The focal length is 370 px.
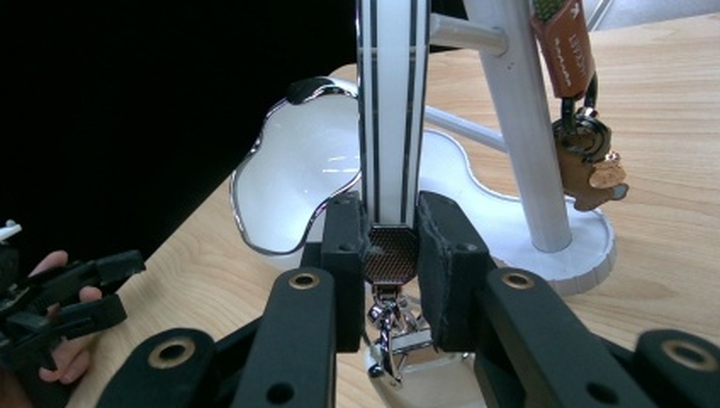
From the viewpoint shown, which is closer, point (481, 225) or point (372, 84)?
point (372, 84)

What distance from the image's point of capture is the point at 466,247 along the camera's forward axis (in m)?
0.078

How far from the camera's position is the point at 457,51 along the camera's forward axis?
427mm

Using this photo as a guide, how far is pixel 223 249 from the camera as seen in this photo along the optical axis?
38.1 centimetres

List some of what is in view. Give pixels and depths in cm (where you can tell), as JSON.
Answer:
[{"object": "small bear-shaped charm", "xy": [586, 160], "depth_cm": 16.4}, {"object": "silver metal clasp", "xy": [393, 327]}]

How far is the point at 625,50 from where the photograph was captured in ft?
0.959

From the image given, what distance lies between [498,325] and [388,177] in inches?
1.65

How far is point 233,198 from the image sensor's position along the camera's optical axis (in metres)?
0.264

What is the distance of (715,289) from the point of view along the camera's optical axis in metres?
0.161

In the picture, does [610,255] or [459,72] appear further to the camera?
[459,72]

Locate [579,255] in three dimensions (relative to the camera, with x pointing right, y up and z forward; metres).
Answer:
(0.113, -0.026, 0.187)

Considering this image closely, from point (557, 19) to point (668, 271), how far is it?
13.7 centimetres

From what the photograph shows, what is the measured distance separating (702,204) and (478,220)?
0.111 meters

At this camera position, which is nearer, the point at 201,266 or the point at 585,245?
the point at 585,245

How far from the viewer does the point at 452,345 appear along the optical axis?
82 mm

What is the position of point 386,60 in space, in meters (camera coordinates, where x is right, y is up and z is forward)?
(0.006, 0.032, 0.081)

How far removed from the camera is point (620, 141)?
0.774 feet

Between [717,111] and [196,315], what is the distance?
40.5 cm
